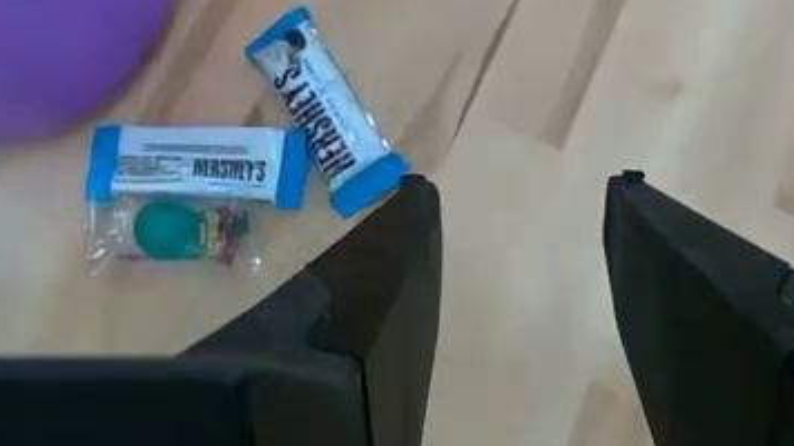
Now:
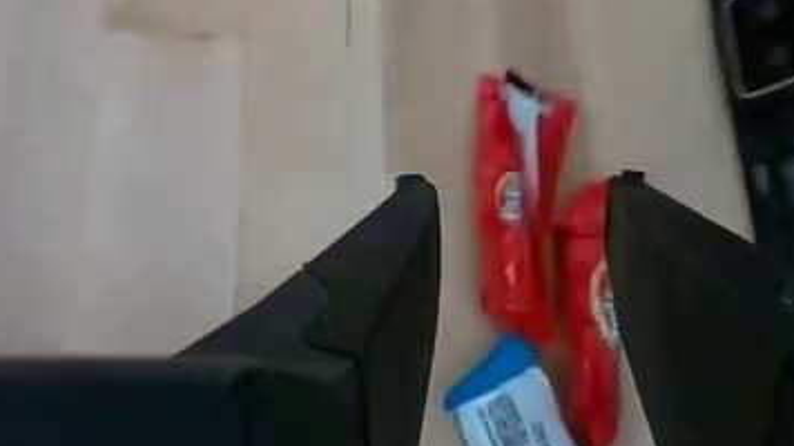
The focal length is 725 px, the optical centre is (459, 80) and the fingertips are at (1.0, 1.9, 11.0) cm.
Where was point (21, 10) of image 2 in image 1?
[722, 174]
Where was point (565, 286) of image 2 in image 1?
out of view
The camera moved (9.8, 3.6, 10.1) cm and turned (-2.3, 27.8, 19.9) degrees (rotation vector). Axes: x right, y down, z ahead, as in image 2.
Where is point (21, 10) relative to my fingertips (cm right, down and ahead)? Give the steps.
In image 1: (722, 174)
Lens distortion: small
With the camera's turn undone = (722, 174) rotated by (2.3, -27.8, -19.9) degrees = (376, 110)
Shift in x = 376 - 21 = 355 px
Pixels from centre = 376 - 459 = -83 px
Depth = (focal length × move right - pixels from centre × move ahead) / shift = (725 × 9.8 - (-83) × 10.1) / 355 = (7105 - (-838.3)) / 355 = 7943.3 / 355 = 22.4 cm
Right of the camera ≈ -13.7 cm
Down from the camera ≈ -2.2 cm
Offset = (right, down, depth) - fingertips = (-13.7, -2.2, 22.4) - (1.0, 1.9, 11.0) = (-14.7, -4.1, 11.4) cm
Between the fingers? no
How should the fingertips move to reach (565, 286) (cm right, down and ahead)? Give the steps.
In image 1: out of view, so can't triangulate
Depth by eye ≈ 23.5 cm
Right of the camera = (x - centre x) × depth / focal length = (565 - 459) × 23.5 / 725 = 3.4 cm
Down from the camera = (y - centre y) × depth / focal length = (286 - 80) × 23.5 / 725 = 6.7 cm
Offset = (right, down, depth) - fingertips = (3.4, 6.7, 23.5) - (1.0, 1.9, 11.0) = (2.4, 4.8, 12.5) cm
Between the fingers? no
